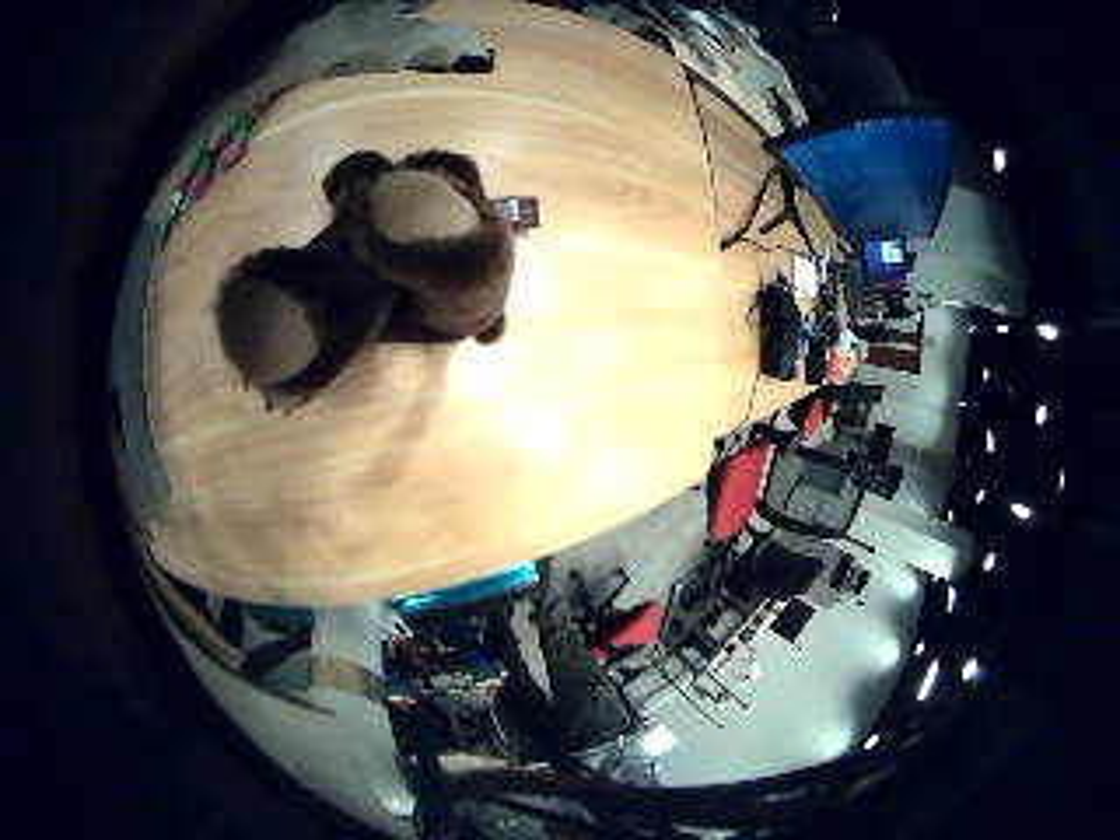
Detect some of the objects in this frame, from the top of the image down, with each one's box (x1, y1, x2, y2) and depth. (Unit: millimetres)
black tripod stand: [721, 164, 816, 256]; 489 mm
black bag: [760, 276, 802, 382]; 441 mm
red chair: [802, 396, 830, 444]; 1594 mm
red chair: [707, 441, 774, 542]; 1023 mm
black office chair: [724, 532, 822, 602]; 1618 mm

